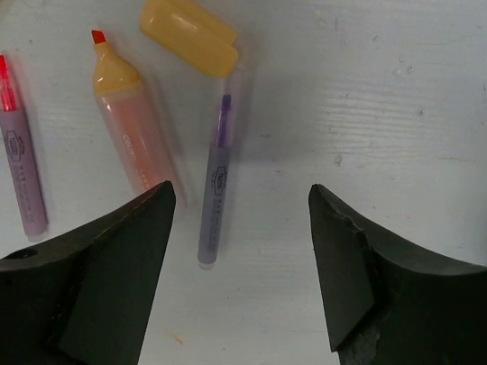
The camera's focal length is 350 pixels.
Looking at the yellow cap located at (172, 20), how wide is it?
Around 2.2 cm.
How long is the yellow cap located at (172, 20) in actual size?
Around 4.4 cm.
